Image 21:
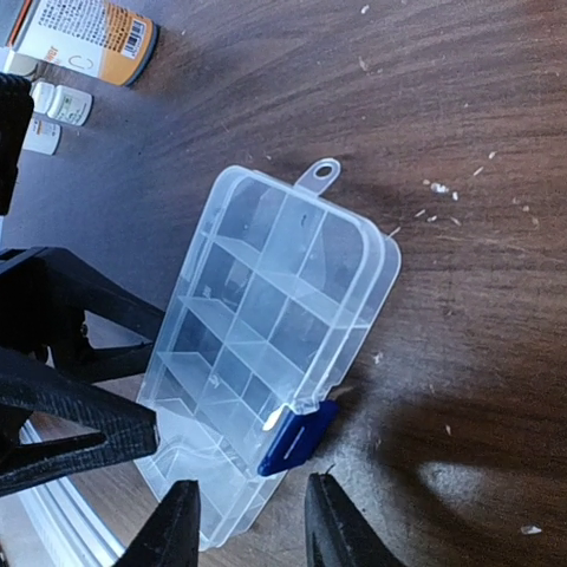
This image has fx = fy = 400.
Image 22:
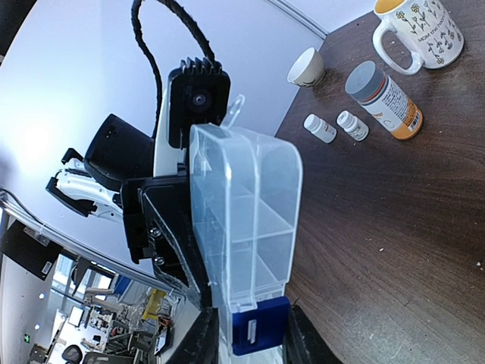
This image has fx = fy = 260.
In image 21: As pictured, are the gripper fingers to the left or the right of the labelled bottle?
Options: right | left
right
